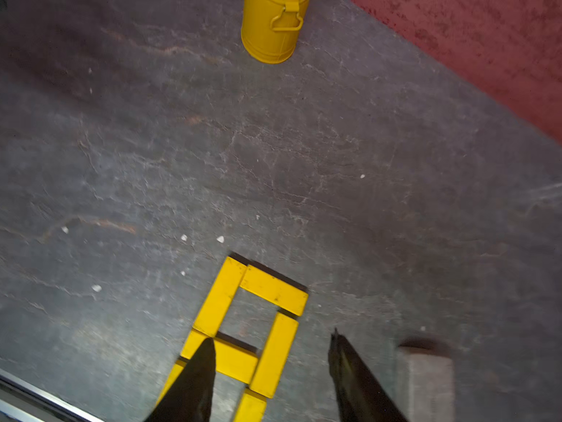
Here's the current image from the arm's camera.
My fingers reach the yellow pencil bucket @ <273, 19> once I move 0.0 centimeters right, 15.9 centimeters up and 33.8 centimeters forward.
